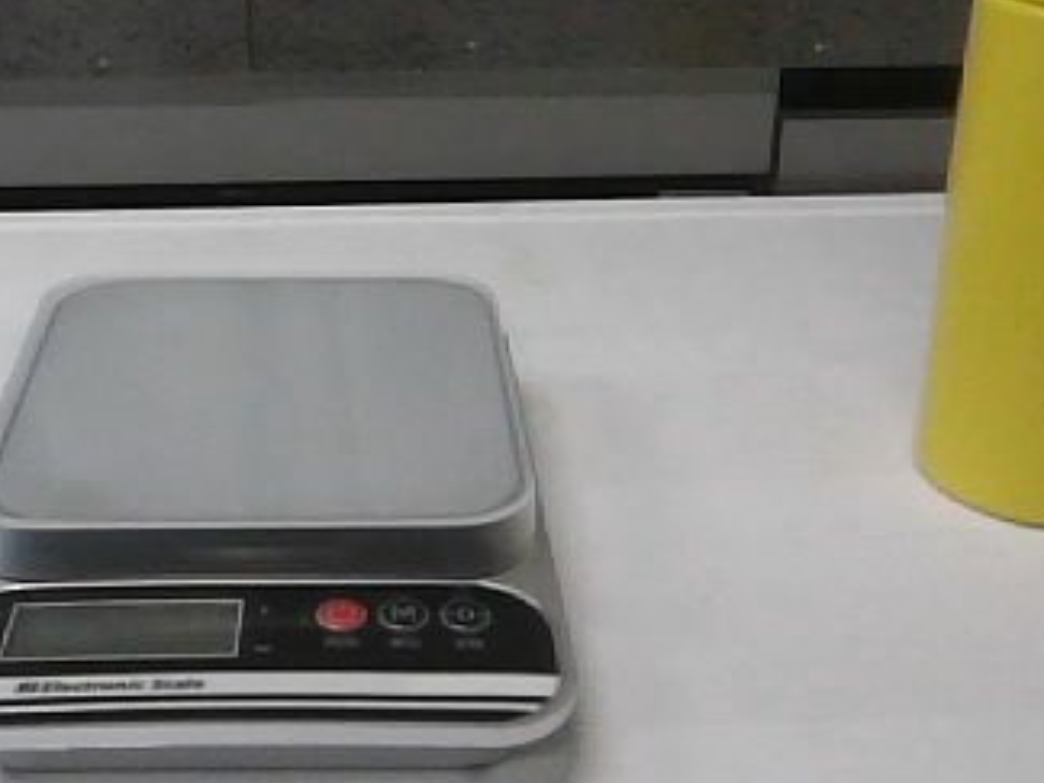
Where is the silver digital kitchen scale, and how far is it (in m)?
(256, 546), 0.389 m
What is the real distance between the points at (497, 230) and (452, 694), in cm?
32.1
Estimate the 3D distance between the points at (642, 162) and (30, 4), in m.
0.261
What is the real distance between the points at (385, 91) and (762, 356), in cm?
21.1
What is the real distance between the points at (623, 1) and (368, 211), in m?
0.132
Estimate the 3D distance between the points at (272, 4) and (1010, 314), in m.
0.318
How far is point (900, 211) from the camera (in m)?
0.646
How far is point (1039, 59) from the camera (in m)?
0.395
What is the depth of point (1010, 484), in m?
0.434
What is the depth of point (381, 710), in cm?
33.8
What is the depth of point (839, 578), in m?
0.413
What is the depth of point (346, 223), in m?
0.649
